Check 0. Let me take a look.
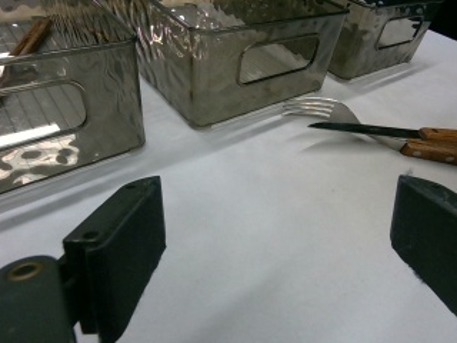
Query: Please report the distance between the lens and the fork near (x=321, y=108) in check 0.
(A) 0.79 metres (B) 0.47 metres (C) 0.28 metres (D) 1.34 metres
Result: (C)
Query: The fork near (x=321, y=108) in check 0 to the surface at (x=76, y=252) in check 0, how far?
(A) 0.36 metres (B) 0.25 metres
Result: (B)
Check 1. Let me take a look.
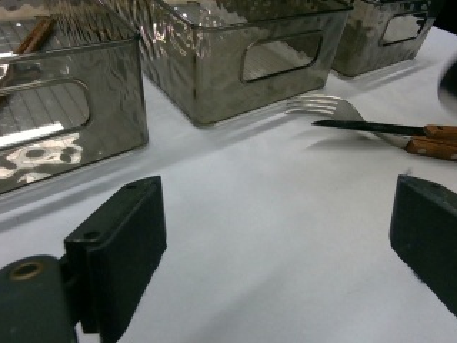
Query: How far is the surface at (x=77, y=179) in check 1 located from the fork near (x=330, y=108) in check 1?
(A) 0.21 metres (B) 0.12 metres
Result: (A)
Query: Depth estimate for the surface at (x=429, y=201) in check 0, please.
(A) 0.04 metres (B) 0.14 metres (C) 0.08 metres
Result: (C)
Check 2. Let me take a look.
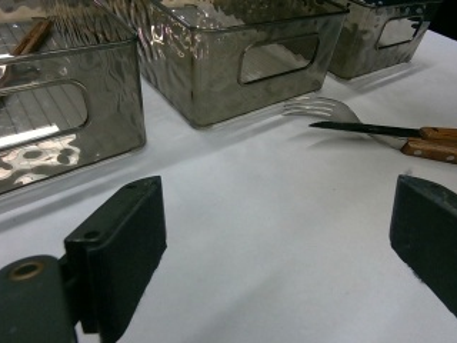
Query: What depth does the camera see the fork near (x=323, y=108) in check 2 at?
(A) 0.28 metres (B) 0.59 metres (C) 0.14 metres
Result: (A)
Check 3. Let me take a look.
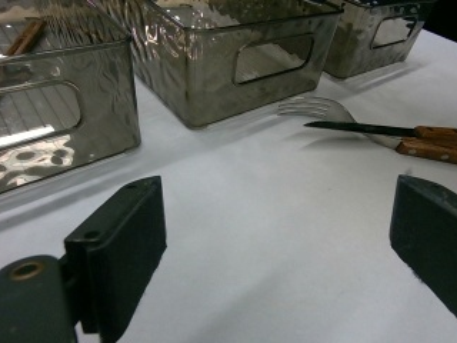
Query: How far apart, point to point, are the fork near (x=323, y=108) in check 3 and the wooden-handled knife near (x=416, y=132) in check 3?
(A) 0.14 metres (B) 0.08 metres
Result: (B)
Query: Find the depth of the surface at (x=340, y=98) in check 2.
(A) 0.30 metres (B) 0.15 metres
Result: (A)
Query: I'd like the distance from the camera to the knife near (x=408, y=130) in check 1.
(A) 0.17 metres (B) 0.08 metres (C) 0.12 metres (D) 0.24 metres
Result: (D)
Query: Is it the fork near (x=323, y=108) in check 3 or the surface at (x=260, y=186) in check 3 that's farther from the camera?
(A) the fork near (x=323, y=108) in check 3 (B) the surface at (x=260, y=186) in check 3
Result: (A)
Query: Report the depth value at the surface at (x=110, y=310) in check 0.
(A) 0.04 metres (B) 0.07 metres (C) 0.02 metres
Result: (B)
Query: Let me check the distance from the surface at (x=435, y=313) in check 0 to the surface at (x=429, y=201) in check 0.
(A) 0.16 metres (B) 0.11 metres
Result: (B)
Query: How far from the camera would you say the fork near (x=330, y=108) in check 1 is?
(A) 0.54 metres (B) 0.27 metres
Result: (B)
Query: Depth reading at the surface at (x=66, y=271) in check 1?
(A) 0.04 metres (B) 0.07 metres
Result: (B)
